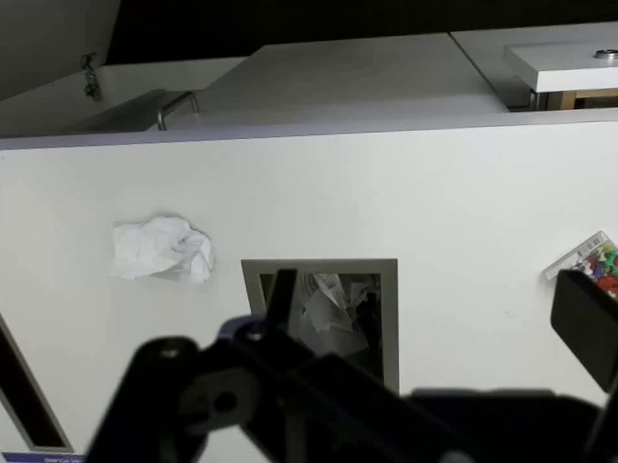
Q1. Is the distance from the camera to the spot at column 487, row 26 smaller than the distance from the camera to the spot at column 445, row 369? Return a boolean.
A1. False

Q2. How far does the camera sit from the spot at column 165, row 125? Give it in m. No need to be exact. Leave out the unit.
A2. 0.54

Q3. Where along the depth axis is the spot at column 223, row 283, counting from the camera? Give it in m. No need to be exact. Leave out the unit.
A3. 0.53

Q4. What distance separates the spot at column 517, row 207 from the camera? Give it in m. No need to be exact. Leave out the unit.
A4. 0.44

